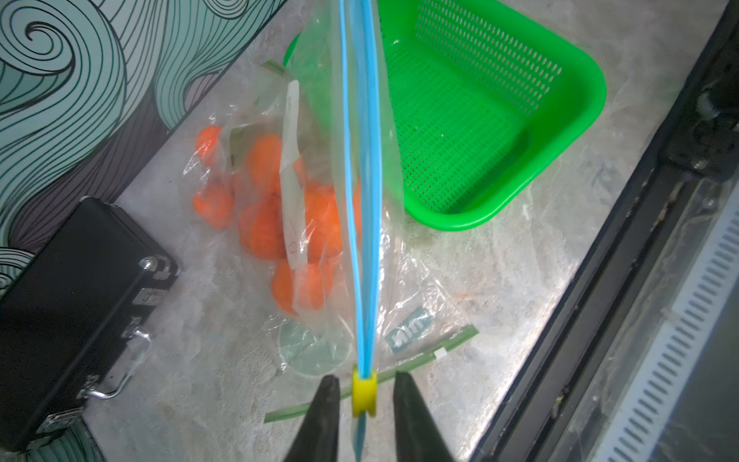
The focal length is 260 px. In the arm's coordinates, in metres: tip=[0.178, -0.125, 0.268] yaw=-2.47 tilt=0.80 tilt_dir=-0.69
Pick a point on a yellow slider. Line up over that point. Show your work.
Yellow slider: at (364, 394)
Going straight down, the gripper lands at: (365, 382)
Gap right in the picture ≈ 0.001 m
Gap up in the picture ≈ -0.002 m
Picture right, in the arm's axes = (cos(yaw), sin(yaw)) = (cos(-2.47), sin(-2.47)) = (-0.783, -0.622)
Picture up, in the arm's axes = (-sin(yaw), cos(yaw)) = (0.622, -0.783)
Move = gap right × picture right + gap up × picture up = 0.001 × (-0.783, -0.622) + (-0.002) × (0.622, -0.783) = (-0.002, 0.001) m
New position = tip + move = (0.178, -0.125) + (-0.002, 0.001) = (0.176, -0.124) m
Length of the move = √((-0.002)² + 0.001²) = 0.002 m
Lined up before the move (within 0.02 m)? 0.002 < 0.02, so yes
